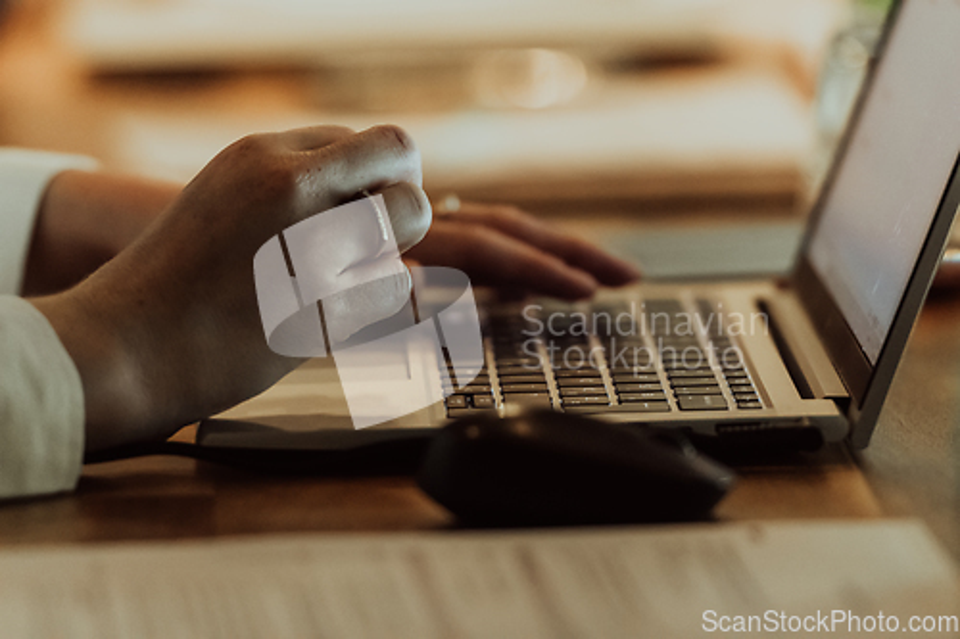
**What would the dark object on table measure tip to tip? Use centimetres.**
About 9.4cm.

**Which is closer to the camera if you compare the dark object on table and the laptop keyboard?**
The dark object on table.

